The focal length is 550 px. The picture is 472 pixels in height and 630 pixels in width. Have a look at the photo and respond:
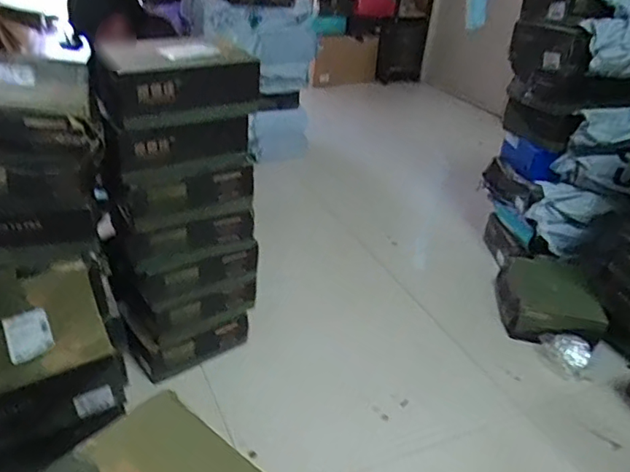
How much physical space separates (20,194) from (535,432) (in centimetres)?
143.2

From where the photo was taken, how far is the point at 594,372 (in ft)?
5.592

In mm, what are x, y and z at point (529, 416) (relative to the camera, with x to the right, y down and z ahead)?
(599, 509, 1569)

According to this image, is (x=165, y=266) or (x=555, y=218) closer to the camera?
(x=165, y=266)

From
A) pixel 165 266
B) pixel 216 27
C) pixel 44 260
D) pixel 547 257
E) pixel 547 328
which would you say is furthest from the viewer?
pixel 216 27

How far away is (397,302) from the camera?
1909 millimetres

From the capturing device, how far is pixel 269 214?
2.073 m

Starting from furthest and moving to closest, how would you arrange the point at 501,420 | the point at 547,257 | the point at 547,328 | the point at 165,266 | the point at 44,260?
the point at 547,257 → the point at 547,328 → the point at 501,420 → the point at 165,266 → the point at 44,260

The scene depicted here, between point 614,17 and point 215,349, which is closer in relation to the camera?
point 215,349

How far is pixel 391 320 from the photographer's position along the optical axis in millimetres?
1841

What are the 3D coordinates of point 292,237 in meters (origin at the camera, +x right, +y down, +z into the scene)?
(-0.088, 0.005, 2.051)

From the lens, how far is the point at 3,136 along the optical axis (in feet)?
3.313

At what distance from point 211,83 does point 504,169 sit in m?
1.282

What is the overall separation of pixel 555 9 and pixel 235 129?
117.3cm

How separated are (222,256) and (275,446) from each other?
65.5 centimetres

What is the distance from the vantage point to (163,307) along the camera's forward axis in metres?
1.444

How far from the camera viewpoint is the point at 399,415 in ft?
5.076

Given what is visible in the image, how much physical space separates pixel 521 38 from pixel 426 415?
4.072 ft

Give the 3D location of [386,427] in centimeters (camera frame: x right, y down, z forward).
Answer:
(19.5, 53.1, 150.7)

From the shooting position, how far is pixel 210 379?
1.628 metres

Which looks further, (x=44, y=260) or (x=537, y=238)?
(x=537, y=238)

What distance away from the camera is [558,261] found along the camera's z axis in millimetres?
2025

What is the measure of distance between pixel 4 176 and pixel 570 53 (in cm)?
172.5
